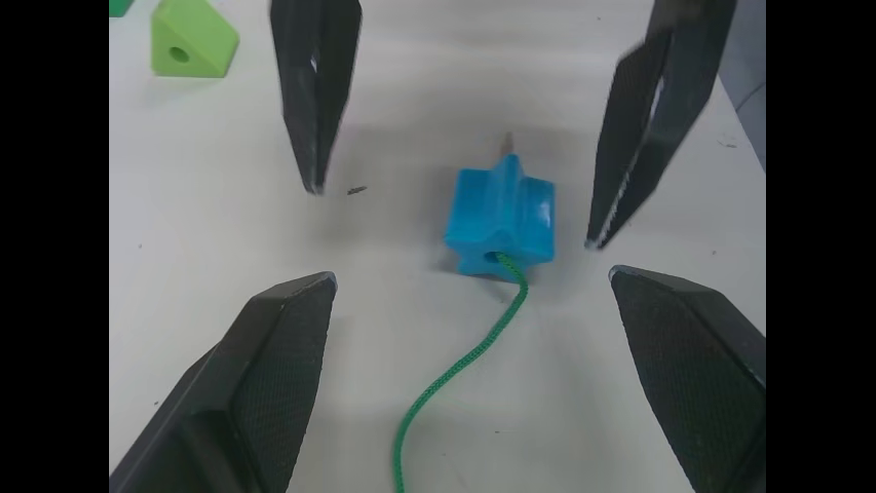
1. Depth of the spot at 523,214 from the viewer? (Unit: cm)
12.0 cm
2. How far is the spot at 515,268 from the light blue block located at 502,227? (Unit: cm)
1.8 cm
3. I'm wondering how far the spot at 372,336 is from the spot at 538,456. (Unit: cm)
5.6 cm
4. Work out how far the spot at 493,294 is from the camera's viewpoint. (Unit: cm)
12.8 cm
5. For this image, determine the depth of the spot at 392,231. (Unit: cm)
14.0 cm
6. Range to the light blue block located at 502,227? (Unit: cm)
11.0 cm
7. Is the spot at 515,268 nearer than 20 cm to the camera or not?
yes
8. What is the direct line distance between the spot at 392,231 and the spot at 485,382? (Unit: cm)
5.8 cm
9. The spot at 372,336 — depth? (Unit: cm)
12.0 cm
